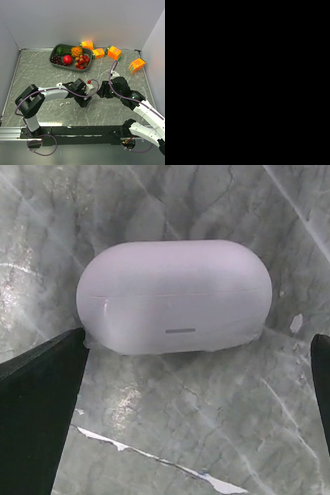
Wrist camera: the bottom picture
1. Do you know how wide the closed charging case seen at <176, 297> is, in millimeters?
39
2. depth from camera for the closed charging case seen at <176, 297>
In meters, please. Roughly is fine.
0.13
